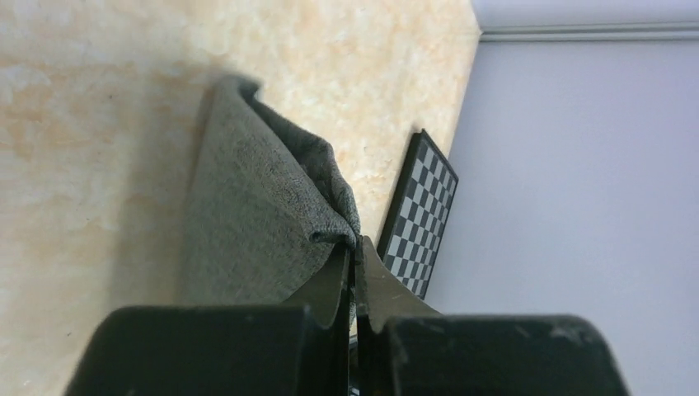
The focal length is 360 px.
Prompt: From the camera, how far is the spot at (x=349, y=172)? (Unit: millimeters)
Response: 501

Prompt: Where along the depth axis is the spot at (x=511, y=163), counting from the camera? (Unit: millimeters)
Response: 837

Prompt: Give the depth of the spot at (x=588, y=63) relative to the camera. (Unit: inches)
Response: 30.8

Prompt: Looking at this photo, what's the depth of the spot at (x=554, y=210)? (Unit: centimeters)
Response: 77.8

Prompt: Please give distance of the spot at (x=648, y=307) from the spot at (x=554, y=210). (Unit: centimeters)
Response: 24.2

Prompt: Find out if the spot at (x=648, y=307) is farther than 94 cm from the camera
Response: nope

